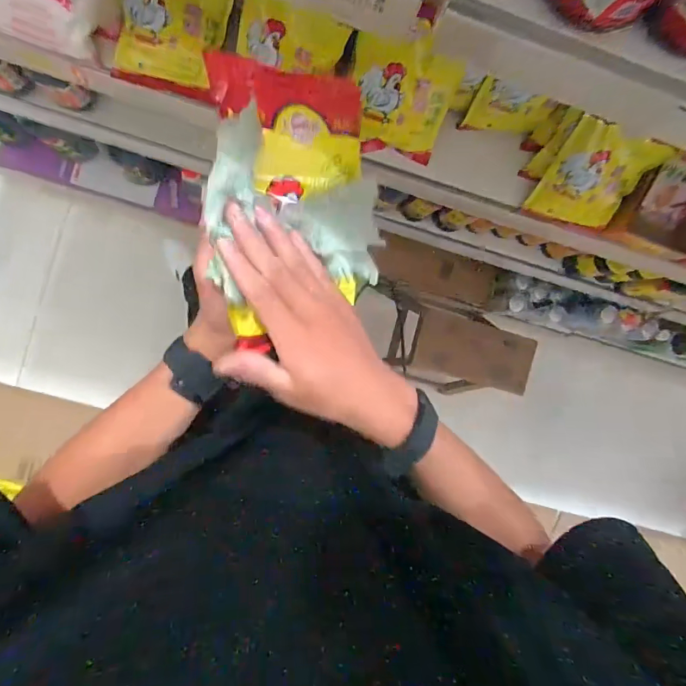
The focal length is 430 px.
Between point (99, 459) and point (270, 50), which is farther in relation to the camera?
point (270, 50)

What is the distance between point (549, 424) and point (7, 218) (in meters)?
2.00

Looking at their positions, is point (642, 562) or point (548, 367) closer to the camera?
point (642, 562)

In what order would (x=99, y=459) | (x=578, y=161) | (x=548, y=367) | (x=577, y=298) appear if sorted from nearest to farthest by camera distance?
(x=99, y=459) → (x=578, y=161) → (x=577, y=298) → (x=548, y=367)

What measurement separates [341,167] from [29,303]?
136.9cm

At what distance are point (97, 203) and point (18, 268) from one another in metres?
0.32

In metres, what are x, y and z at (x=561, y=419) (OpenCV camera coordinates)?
(0.837, 0.287, 1.693)

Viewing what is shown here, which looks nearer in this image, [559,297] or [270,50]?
[270,50]

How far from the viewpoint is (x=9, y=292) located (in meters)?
1.28

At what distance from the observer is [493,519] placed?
1.189 feet

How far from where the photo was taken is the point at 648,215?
86.2cm

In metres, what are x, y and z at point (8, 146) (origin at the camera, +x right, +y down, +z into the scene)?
(-0.893, -0.526, 1.088)

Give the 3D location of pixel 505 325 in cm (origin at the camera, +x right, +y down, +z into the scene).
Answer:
(55.0, -6.5, 147.3)

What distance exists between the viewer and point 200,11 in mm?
524

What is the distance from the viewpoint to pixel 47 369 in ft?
4.42

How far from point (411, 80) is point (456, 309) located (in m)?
0.91

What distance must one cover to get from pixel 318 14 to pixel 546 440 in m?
1.76

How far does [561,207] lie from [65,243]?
1.34 meters

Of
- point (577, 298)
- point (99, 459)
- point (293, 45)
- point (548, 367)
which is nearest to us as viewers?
point (99, 459)

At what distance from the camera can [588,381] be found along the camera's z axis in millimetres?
1477

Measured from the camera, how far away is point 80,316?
1348 millimetres

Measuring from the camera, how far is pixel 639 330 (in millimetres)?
1229

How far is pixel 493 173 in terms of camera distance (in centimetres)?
71.8
